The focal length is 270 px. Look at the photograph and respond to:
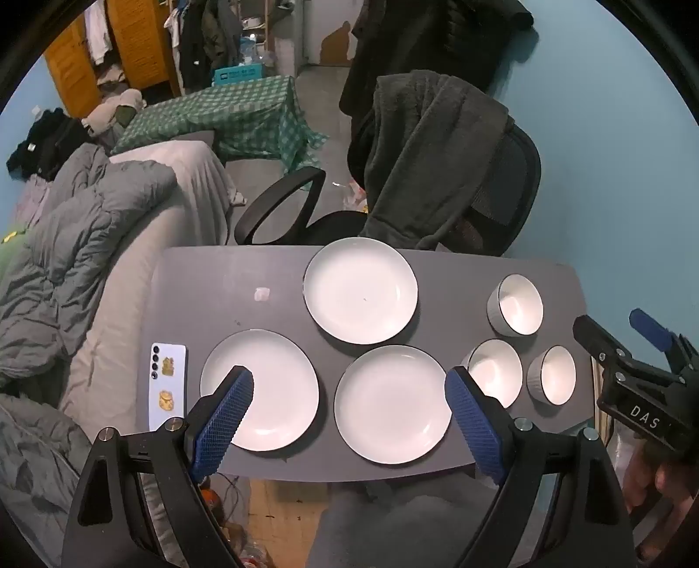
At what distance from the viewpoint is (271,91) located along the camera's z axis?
1142 mm

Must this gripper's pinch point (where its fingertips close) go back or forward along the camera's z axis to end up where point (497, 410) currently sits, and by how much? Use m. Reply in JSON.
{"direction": "back", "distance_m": 0.052}

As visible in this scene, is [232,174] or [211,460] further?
[232,174]

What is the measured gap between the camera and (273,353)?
41.4cm

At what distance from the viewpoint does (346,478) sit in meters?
0.374

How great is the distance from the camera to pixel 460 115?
0.387 meters

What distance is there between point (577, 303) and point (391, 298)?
0.442 meters

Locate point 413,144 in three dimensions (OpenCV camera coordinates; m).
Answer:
(0.124, -0.288, 0.449)

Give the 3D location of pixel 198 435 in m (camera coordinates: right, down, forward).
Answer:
(-0.050, 0.047, 0.070)

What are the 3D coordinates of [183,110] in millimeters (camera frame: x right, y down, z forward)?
(-970, -1083, 1072)

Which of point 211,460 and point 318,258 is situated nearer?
point 211,460

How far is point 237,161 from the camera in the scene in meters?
1.380

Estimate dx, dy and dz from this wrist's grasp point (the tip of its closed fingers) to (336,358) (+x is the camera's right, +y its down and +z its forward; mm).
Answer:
(-20, 73, 309)

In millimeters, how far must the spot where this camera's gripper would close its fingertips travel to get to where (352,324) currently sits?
313

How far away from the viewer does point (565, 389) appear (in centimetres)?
39.5

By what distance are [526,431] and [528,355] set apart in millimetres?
535

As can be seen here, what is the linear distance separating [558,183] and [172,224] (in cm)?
113.5

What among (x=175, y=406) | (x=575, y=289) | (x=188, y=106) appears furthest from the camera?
(x=188, y=106)

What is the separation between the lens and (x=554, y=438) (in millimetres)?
60

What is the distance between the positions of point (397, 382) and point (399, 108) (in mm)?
506

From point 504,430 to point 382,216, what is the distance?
591 mm

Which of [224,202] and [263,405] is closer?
[263,405]

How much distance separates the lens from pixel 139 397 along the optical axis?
0.368 metres

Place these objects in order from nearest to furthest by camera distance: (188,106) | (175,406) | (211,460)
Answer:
(211,460)
(175,406)
(188,106)

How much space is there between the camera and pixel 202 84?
1.238 m

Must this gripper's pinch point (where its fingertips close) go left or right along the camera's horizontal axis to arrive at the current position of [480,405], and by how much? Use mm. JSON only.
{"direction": "right", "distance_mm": 48}

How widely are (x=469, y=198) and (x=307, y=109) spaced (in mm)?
1725
